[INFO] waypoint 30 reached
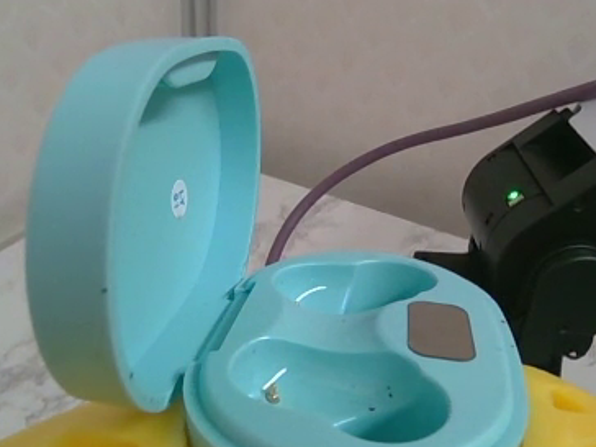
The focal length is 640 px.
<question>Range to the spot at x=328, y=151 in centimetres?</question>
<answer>88.2</answer>
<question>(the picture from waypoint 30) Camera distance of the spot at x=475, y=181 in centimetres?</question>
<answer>29.5</answer>
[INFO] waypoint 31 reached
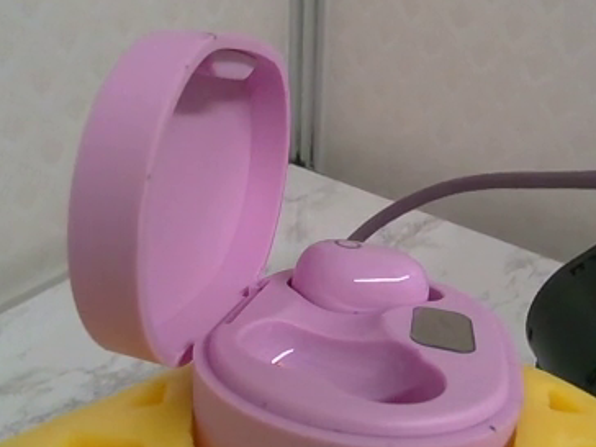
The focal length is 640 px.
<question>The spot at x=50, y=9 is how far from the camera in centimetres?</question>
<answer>57.8</answer>
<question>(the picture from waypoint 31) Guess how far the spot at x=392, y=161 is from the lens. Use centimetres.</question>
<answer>89.1</answer>
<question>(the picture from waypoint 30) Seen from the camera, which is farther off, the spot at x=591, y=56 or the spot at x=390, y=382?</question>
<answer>spot at x=591, y=56</answer>
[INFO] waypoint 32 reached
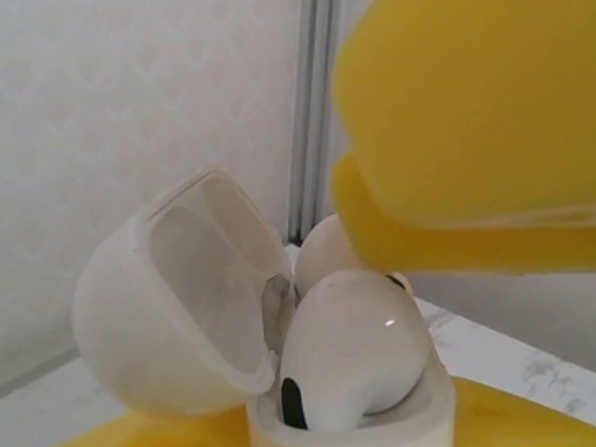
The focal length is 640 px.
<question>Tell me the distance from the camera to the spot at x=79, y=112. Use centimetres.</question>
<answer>57.1</answer>
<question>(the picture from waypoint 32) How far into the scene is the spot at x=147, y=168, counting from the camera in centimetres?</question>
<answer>65.8</answer>
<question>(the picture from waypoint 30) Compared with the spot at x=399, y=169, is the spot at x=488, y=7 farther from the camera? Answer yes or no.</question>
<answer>no</answer>
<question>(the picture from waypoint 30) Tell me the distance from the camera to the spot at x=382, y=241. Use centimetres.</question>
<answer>72.8</answer>
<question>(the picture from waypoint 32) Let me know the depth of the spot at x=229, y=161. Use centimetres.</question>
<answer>76.4</answer>
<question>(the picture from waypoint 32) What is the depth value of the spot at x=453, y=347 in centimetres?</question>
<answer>66.8</answer>
